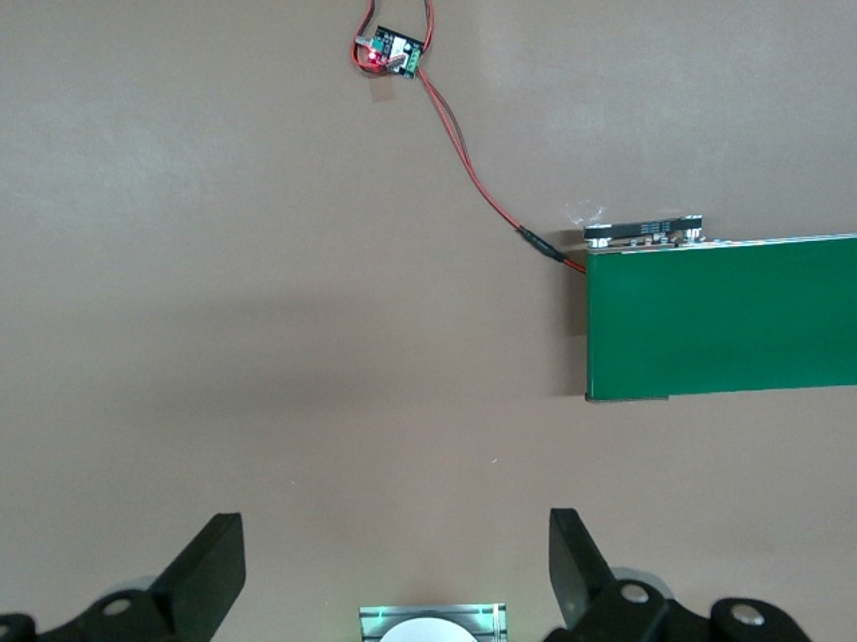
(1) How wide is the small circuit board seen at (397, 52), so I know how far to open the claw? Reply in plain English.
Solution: 4.8 centimetres wide.
